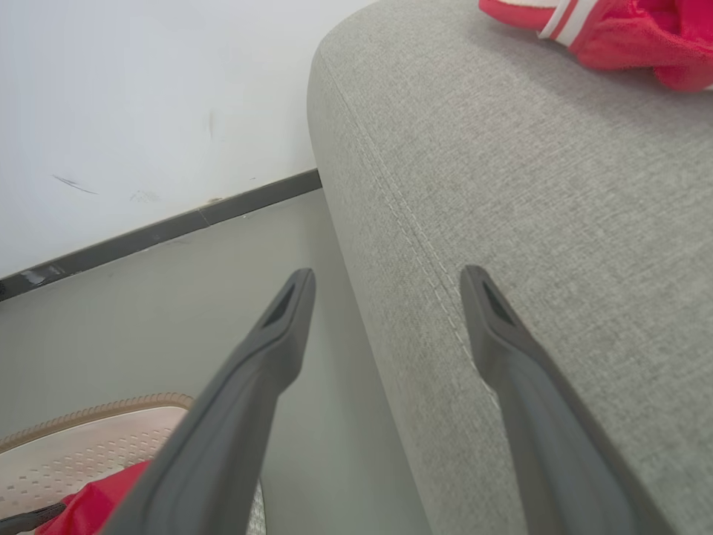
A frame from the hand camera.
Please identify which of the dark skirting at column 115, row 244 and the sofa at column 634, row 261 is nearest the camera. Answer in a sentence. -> In the comparison between the dark skirting at column 115, row 244 and the sofa at column 634, row 261, the closer to the camera is the sofa.
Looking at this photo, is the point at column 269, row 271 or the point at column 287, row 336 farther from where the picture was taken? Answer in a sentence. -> Of the point at column 269, row 271 and the point at column 287, row 336, the one with the larger depth is the point at column 269, row 271.
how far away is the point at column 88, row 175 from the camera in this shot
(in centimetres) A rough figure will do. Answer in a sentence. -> The point at column 88, row 175 is at a depth of 64 cm.
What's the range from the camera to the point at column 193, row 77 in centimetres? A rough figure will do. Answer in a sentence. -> From the lens, the point at column 193, row 77 is about 57 cm away.
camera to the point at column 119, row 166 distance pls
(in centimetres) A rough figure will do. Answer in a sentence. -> In this image, the depth of the point at column 119, row 166 is roughly 64 cm.
